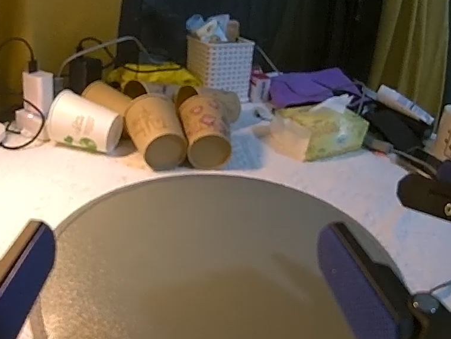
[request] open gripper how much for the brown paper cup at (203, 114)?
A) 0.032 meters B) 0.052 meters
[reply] B)
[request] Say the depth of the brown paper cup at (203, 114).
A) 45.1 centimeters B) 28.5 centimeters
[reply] A)
